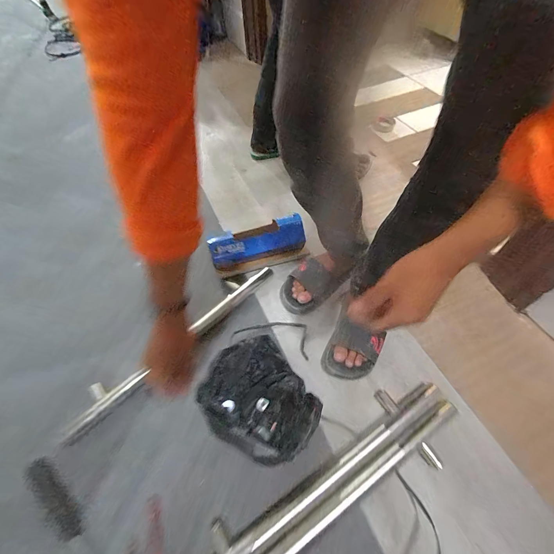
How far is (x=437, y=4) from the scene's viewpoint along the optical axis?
102.1cm

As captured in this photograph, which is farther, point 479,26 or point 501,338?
point 501,338

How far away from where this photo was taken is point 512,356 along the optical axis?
0.693 meters

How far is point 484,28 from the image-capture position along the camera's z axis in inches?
13.50

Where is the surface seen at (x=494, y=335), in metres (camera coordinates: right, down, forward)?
(0.535, 0.145, 0.726)

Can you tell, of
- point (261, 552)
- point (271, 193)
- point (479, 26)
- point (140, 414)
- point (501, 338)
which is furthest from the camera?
point (271, 193)

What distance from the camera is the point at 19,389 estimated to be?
686 millimetres

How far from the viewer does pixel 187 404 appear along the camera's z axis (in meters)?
0.650

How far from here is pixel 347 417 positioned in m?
0.615

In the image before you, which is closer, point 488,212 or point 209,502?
point 488,212

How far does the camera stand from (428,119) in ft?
3.783

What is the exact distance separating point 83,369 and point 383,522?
29.48 inches

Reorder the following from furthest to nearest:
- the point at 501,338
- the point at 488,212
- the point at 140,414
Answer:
the point at 501,338, the point at 140,414, the point at 488,212

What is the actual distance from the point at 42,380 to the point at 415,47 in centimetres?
197.4

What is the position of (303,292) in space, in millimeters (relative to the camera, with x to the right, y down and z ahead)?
(68, 41, 764)

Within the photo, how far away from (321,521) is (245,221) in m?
0.813

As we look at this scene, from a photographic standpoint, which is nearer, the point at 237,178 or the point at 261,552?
the point at 261,552

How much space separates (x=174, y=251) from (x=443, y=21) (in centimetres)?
127.3

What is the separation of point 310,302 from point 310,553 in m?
0.477

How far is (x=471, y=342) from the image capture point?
73.2 centimetres

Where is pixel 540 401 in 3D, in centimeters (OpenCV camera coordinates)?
(59.5, 28.1, 66.6)

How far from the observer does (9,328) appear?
757mm

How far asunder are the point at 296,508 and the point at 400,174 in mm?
1021
